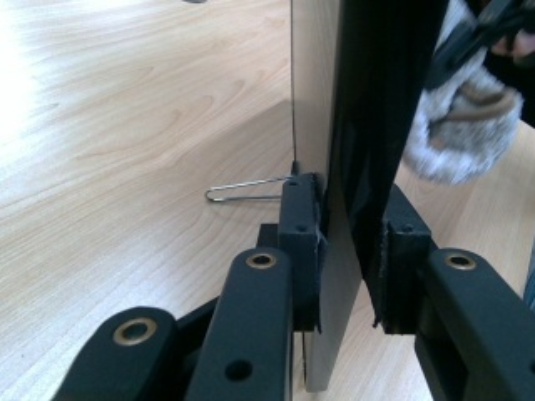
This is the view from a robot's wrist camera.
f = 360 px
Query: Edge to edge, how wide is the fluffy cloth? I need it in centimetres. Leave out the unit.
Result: 7.1
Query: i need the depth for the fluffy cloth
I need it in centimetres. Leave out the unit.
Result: 20.9
